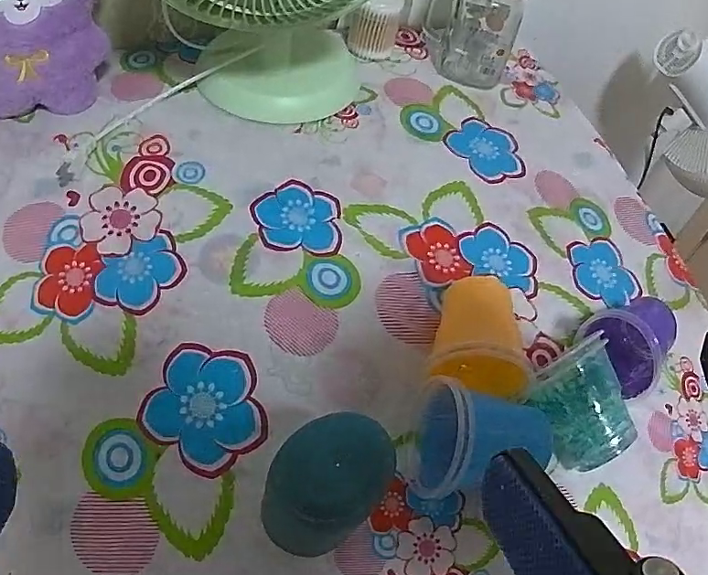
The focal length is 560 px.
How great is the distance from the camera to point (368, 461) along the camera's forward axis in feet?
0.84

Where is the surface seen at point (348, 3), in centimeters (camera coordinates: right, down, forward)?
(0.4, -23.2, 42.0)

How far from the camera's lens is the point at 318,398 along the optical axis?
15.10 inches

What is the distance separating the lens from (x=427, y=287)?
0.45 metres

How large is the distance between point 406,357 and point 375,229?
0.391 ft

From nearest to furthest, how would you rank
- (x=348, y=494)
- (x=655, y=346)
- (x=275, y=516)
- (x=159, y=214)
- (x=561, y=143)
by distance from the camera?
1. (x=348, y=494)
2. (x=275, y=516)
3. (x=655, y=346)
4. (x=159, y=214)
5. (x=561, y=143)

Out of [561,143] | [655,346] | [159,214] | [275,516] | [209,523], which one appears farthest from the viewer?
[561,143]

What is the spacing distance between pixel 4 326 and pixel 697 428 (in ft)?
1.92

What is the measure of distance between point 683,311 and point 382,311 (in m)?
0.32

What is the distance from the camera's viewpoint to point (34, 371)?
0.35 meters

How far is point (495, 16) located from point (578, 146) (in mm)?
172

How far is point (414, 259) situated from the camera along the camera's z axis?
45.9 centimetres

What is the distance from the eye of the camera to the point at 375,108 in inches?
22.23

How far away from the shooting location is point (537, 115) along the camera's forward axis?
24.11 inches

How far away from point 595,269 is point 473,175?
148 mm

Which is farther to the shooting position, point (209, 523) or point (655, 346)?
point (655, 346)

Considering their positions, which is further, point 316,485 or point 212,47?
point 212,47

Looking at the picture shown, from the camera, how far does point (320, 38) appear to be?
58.6 cm

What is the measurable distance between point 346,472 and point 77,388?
21.4cm

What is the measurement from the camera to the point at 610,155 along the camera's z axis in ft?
1.97

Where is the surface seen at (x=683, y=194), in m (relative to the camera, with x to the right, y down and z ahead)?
(0.933, -0.248, 1.359)

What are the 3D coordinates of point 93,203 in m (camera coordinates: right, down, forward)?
(-0.219, -0.073, 0.437)

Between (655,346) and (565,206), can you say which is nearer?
(655,346)
